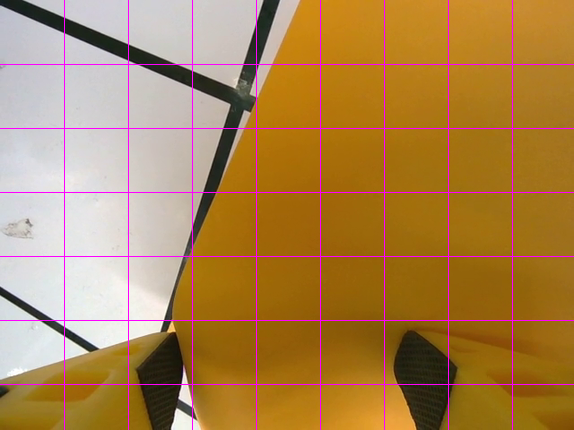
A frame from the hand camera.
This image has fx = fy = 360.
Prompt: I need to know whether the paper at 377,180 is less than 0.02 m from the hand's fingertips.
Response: nope

